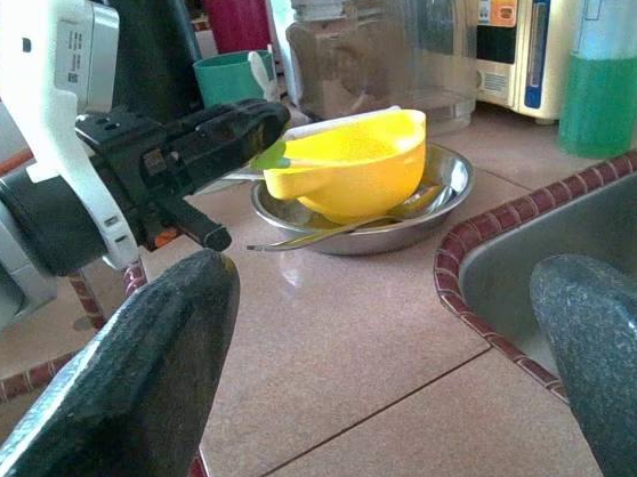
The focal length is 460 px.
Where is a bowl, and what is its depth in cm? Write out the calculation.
Location: (361, 186)
Edge pixels: (273, 196), (425, 150)
Apparent span = sqrt((425 - 273)^2 + (196 - 150)^2) = 159 px
True span ≈ 10.6 cm
Depth = focal length * true span / apparent span = 460 * 10.6 / 159 = 30.7 cm
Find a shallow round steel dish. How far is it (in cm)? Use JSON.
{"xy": [446, 169], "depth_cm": 34.0}
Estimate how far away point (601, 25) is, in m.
0.343
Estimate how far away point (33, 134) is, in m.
0.176
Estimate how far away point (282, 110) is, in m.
0.255
